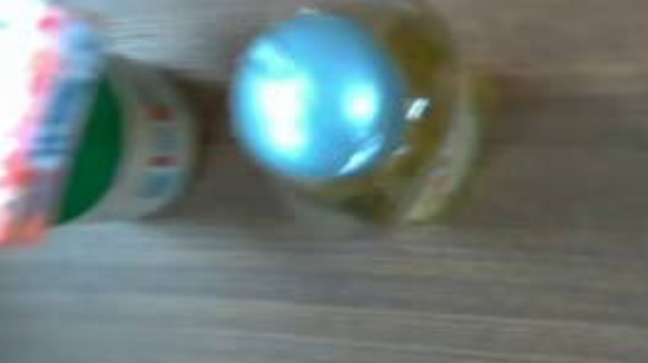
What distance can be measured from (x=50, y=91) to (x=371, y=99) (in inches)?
4.70

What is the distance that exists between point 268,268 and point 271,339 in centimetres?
2.9

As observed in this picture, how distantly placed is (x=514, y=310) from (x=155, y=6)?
191 millimetres

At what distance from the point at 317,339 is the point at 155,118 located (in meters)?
0.11

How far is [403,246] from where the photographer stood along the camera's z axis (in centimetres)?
30.9

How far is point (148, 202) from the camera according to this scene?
0.999 feet

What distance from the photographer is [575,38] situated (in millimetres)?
295

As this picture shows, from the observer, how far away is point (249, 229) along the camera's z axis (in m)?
0.33

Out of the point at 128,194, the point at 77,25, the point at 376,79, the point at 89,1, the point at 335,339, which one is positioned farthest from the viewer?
the point at 89,1

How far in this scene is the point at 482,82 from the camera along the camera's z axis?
0.30 meters

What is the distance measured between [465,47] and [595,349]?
0.12 metres

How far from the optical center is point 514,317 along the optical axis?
299 mm

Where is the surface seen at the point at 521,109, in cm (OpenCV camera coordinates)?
(7.3, -2.6, 29.9)

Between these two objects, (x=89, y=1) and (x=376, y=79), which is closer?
(x=376, y=79)

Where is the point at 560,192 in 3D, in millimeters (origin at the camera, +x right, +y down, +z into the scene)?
(86, 4, 295)

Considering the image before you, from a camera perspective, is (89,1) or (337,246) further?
(89,1)

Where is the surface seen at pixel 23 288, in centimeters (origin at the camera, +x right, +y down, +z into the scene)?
(-13.6, 4.8, 35.2)

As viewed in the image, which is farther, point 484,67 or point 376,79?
point 484,67

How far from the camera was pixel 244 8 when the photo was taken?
327mm

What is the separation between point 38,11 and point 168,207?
4.87 inches

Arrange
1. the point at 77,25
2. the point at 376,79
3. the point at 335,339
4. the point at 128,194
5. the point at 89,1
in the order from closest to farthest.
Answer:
the point at 376,79 < the point at 77,25 < the point at 128,194 < the point at 335,339 < the point at 89,1

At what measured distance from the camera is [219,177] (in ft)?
1.08

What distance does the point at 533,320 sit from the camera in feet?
0.97
